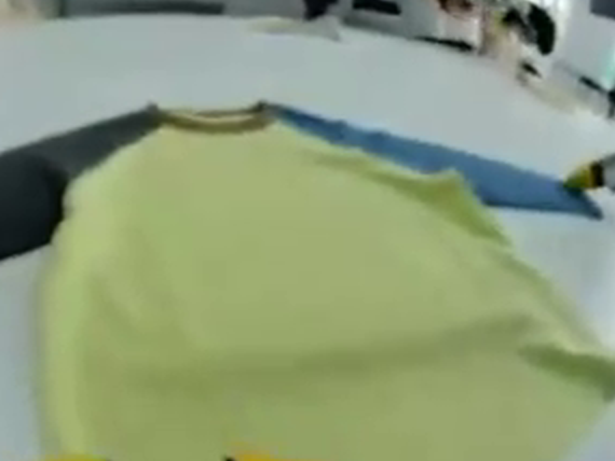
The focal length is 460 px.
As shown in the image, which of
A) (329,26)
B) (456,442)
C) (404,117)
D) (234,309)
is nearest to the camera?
(456,442)

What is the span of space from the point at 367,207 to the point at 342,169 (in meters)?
0.061

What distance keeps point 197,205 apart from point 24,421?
19.1 centimetres

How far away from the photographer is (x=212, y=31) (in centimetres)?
91.8

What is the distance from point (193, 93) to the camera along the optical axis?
52.2 cm

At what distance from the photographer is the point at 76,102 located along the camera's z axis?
1.456 feet

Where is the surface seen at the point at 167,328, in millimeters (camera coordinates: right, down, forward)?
(-67, 48, 213)

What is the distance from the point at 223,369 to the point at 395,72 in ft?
2.720

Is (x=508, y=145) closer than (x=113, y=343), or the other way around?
(x=113, y=343)

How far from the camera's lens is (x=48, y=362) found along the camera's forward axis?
17.8cm

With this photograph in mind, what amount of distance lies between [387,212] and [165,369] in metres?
0.233

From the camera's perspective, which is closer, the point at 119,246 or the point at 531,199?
the point at 119,246

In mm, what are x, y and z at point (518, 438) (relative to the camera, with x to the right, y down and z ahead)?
(125, 107, 217)

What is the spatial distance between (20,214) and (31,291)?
76 mm

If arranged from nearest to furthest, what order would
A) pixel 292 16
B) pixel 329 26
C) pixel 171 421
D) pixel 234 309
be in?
1. pixel 171 421
2. pixel 234 309
3. pixel 329 26
4. pixel 292 16

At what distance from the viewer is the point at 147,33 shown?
2.676ft

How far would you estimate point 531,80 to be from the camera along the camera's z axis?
1.411 metres

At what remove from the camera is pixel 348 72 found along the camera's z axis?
0.784 metres

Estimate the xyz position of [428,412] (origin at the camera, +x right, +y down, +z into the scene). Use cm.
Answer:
(6.7, 8.9, 21.7)

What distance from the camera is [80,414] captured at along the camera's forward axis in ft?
0.537

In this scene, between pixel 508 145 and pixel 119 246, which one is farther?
pixel 508 145

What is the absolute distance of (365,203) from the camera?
1.222 feet

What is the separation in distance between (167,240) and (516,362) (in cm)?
23.6
